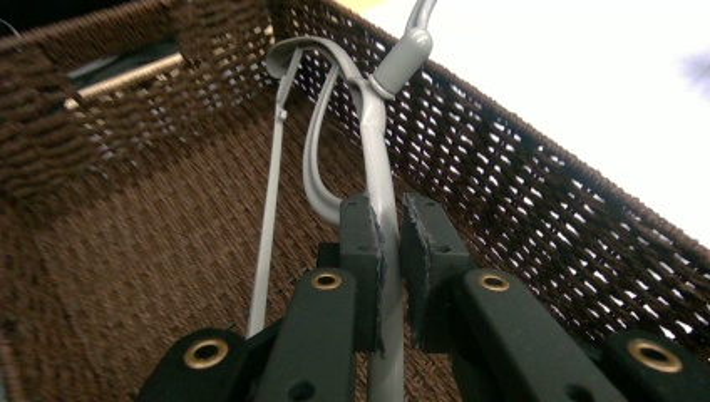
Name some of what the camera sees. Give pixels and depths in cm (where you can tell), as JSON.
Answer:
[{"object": "hanger", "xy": [379, 175]}, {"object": "basket wall", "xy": [545, 210], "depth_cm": 21.5}]

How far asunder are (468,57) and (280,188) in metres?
0.298

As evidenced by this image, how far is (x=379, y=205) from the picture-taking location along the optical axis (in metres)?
0.105

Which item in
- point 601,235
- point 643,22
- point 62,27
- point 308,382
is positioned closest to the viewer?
point 308,382

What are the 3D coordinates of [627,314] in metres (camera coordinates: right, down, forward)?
(0.151, 0.063, 0.200)

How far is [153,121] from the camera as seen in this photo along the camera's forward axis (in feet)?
1.006

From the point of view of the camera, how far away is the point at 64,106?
25.8 centimetres

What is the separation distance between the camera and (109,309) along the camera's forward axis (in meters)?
0.242

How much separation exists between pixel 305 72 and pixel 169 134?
135mm

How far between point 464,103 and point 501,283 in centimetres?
17.1

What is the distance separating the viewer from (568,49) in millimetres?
466

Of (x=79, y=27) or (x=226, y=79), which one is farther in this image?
(x=226, y=79)

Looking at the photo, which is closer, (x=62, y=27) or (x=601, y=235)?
(x=601, y=235)

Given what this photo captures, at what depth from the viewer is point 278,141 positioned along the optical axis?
1.036ft

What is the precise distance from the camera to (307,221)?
28.6 centimetres

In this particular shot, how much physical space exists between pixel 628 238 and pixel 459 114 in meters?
0.112

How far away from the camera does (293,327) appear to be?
0.058m

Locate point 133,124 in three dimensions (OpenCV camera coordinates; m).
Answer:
(-0.183, -0.063, 0.298)
